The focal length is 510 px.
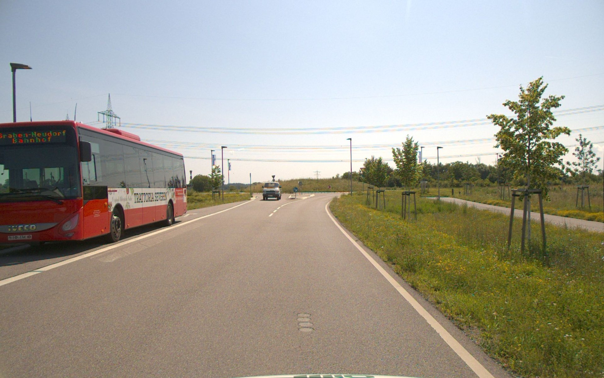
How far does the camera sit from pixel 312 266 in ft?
32.0

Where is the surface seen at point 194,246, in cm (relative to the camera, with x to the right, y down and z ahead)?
(-286, 145, 1289)

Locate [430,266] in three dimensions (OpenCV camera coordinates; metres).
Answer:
(2.23, 1.37, 9.16)

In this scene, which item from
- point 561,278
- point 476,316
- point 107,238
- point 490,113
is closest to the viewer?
point 476,316

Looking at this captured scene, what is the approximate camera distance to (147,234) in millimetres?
16124

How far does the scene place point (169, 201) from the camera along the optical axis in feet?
65.5

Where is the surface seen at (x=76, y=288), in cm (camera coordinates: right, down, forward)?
(-346, 146, 763)

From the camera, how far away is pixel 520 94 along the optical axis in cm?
1260

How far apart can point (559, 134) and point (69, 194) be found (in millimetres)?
11957

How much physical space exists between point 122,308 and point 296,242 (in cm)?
790

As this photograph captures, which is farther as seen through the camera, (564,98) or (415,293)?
(564,98)

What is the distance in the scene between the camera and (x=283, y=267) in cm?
968

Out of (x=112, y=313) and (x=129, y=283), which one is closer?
(x=112, y=313)

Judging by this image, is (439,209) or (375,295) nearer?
(375,295)

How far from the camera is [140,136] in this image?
17273 mm

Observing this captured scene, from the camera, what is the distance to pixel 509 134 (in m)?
12.5

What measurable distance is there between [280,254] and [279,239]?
3192 mm

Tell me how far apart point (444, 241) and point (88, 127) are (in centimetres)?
922

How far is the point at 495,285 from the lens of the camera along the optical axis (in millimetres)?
7465

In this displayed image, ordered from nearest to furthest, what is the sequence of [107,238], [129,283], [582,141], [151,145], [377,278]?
[129,283] < [377,278] < [107,238] < [151,145] < [582,141]

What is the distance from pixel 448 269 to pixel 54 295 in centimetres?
602

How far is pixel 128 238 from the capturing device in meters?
15.0

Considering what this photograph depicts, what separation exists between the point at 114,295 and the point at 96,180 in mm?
6867
